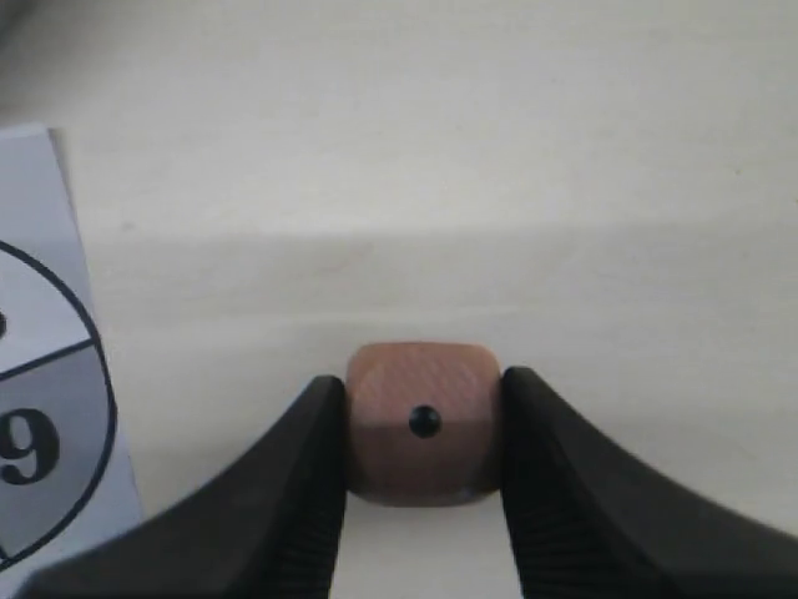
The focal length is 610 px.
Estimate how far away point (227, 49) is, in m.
0.187
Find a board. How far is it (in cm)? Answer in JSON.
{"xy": [44, 412], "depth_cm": 18.3}
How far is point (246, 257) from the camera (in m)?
0.189
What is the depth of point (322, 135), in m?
0.191
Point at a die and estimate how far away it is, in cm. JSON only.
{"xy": [424, 397], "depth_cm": 11.0}
